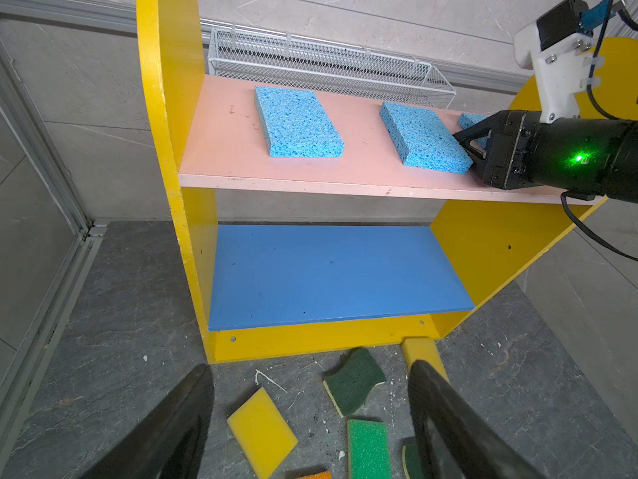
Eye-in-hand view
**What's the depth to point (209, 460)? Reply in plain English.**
The distance between the camera and point (209, 460) comes out to 423mm.

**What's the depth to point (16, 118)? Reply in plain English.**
The distance between the camera and point (16, 118) comes out to 459mm.

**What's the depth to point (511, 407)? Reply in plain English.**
The distance between the camera and point (511, 407) comes out to 572mm.

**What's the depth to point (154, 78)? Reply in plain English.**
The distance between the camera and point (154, 78) comes out to 164mm.

